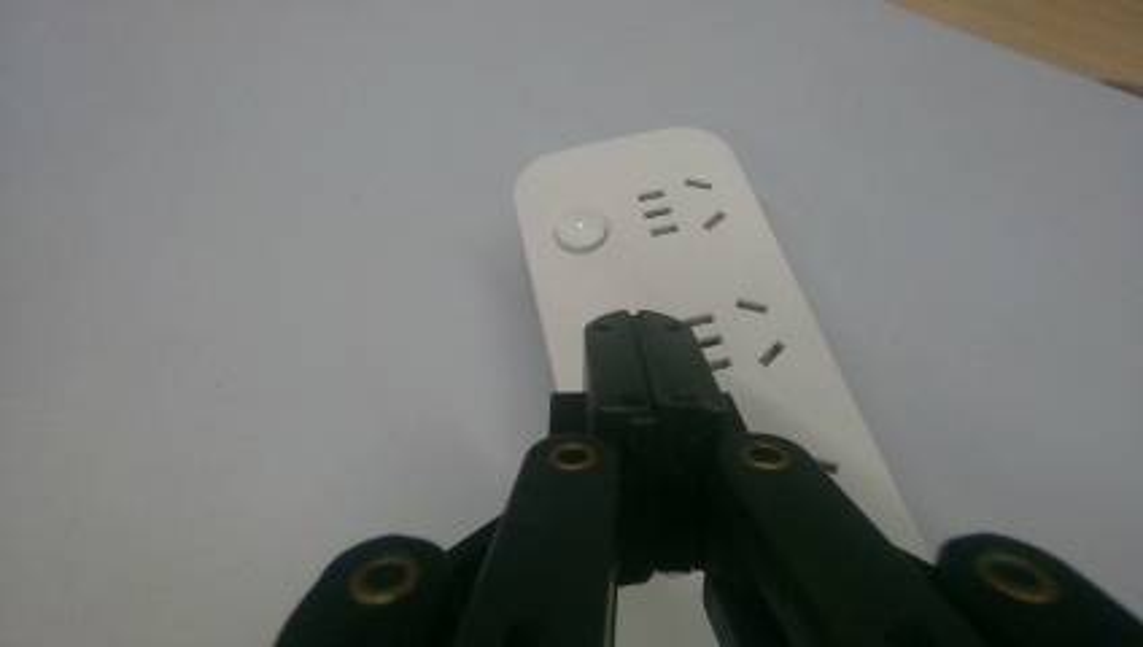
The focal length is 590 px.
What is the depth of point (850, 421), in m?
0.133
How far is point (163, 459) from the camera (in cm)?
17.1
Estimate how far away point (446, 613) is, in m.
0.054
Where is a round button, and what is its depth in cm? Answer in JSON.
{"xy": [580, 222], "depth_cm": 16.2}
